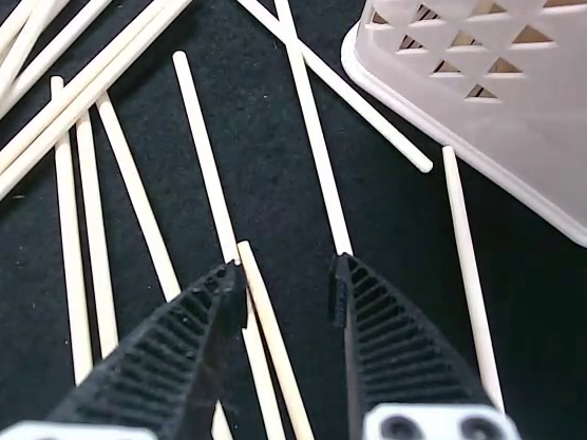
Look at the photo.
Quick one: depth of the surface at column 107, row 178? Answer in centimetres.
It's roughly 18.1 cm from the lens.
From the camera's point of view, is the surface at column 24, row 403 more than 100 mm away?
yep
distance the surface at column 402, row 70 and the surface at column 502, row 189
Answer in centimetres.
Approximately 6.3 cm.
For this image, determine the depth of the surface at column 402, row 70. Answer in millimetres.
185 mm from the camera.
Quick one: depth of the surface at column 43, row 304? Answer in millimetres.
Roughly 165 mm from the viewpoint.
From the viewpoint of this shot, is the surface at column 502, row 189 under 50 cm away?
yep
